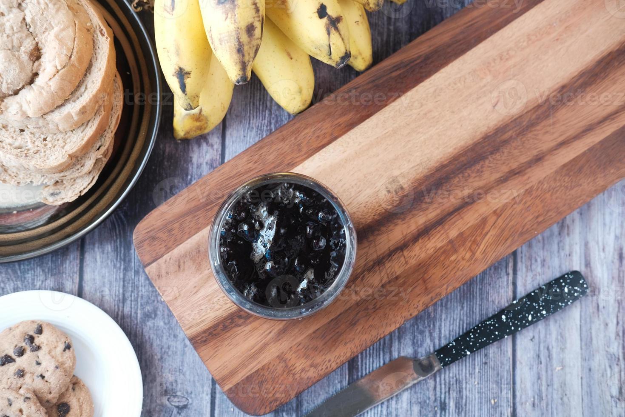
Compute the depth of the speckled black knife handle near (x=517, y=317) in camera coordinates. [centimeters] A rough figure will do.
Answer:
I'd estimate 42 cm.
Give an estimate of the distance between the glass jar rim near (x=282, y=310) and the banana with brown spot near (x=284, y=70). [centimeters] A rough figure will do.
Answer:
My estimate is 14 cm.
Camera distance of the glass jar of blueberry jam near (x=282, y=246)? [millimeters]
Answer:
352 mm or so.
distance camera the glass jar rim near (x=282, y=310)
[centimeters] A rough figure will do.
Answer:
35 cm or so.
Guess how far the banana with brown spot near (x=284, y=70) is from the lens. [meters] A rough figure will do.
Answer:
It's roughly 0.39 m from the lens.
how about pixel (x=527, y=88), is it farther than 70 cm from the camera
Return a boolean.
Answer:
false
